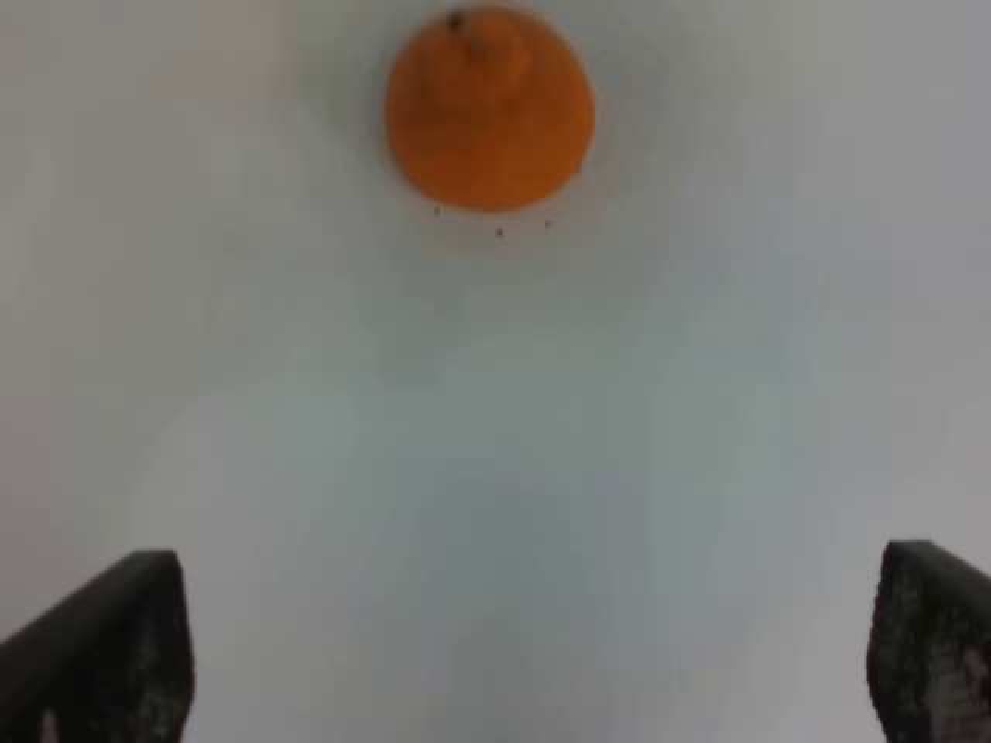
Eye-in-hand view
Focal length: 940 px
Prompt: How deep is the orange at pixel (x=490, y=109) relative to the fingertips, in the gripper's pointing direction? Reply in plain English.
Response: In the gripper's forward direction, the gap from the tips to the orange at pixel (x=490, y=109) measures 269 millimeters.

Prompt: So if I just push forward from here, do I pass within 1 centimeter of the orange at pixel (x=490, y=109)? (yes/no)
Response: no

